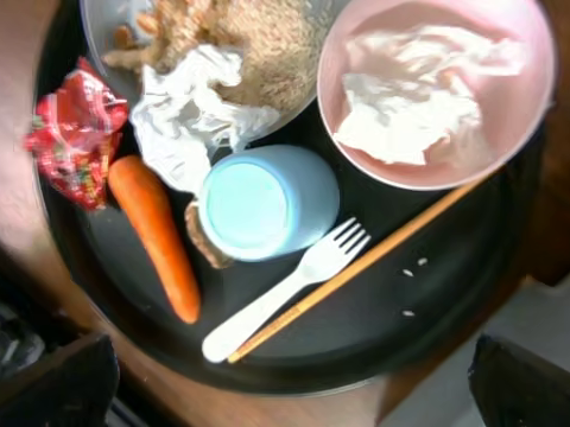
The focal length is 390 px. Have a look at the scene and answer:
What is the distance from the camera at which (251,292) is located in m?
0.297

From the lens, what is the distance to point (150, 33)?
0.903 ft

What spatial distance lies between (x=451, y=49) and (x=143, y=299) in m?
0.291

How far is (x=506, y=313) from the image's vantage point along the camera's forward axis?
24.5 cm

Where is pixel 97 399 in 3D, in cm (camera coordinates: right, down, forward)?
(-4.2, 4.2, 8.8)

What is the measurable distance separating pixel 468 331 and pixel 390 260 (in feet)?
0.238

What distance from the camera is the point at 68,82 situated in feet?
0.851

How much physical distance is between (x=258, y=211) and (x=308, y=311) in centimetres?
11.8

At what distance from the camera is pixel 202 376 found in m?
0.300

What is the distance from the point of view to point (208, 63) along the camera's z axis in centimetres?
24.4

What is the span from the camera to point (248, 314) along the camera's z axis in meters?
0.295

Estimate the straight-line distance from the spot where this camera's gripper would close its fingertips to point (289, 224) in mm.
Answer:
107

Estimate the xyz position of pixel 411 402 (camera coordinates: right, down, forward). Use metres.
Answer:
(0.089, 0.133, 0.268)

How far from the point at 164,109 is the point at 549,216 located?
25.9 centimetres

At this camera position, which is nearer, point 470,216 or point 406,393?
point 470,216

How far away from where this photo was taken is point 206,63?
24.4cm

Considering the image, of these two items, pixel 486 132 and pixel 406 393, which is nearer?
pixel 486 132

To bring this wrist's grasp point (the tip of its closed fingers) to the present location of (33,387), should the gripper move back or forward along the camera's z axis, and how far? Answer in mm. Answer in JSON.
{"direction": "back", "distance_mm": 28}

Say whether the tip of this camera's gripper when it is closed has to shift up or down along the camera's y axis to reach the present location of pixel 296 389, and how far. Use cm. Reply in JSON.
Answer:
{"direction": "down", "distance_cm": 9.4}

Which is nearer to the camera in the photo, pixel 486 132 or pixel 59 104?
pixel 486 132

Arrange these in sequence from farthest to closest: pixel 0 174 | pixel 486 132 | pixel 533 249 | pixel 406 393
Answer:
1. pixel 0 174
2. pixel 406 393
3. pixel 533 249
4. pixel 486 132

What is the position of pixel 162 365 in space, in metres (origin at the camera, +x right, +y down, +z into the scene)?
(-0.104, 0.129, 0.327)

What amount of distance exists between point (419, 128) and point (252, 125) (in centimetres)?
10.1

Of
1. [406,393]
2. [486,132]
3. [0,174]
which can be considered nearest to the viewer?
[486,132]

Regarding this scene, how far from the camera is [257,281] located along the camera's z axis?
0.295 m

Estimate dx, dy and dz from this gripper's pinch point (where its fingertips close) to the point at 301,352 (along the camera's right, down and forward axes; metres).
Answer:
(0.010, 0.071, 0.197)
